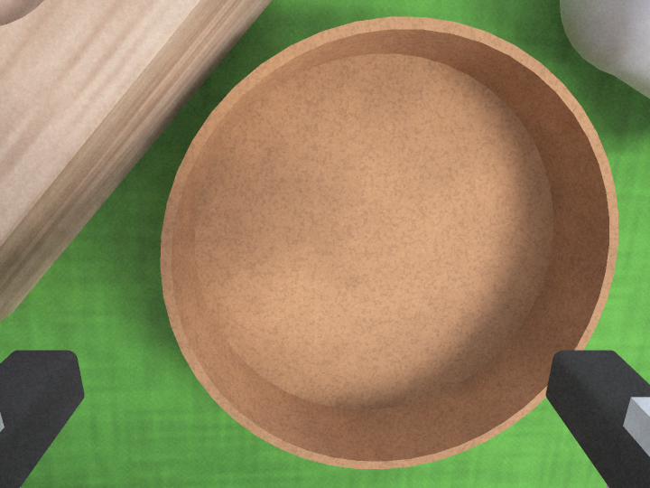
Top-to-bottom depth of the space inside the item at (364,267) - 0.024 m
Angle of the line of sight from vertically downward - 15°
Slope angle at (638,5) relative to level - 55°
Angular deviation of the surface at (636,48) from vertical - 24°
